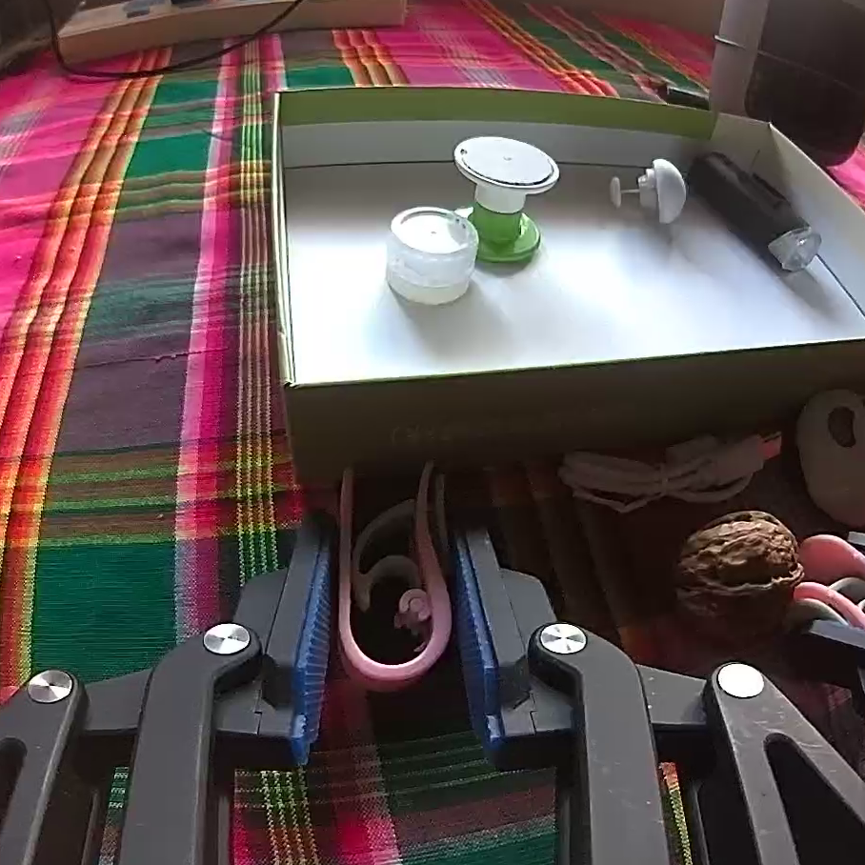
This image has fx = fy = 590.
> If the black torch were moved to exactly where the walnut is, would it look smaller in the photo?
no
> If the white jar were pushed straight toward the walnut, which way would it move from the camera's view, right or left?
right
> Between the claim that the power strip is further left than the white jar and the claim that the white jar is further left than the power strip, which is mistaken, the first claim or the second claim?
the second claim
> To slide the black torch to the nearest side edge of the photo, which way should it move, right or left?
right
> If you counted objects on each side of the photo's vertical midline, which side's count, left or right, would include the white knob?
right
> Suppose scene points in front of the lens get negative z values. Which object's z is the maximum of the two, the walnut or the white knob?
the walnut
